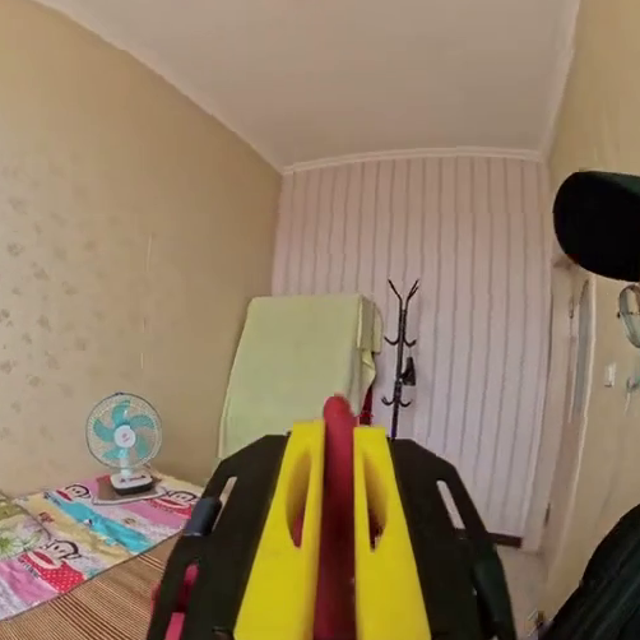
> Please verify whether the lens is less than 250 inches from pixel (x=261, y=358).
Yes.
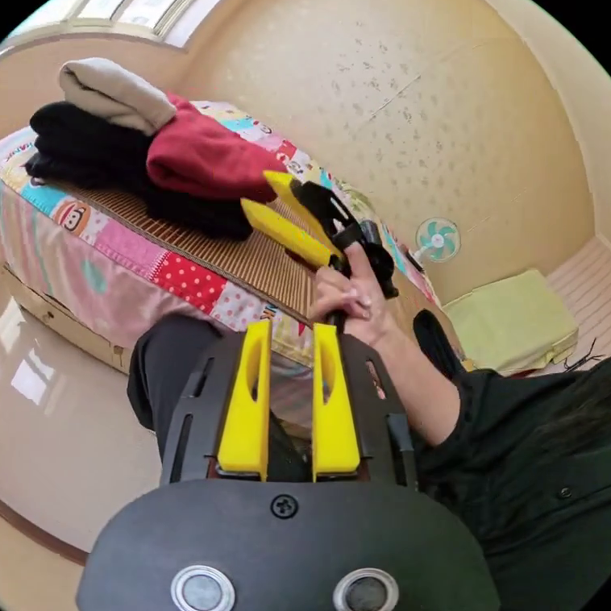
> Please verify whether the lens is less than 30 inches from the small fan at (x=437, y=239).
No.
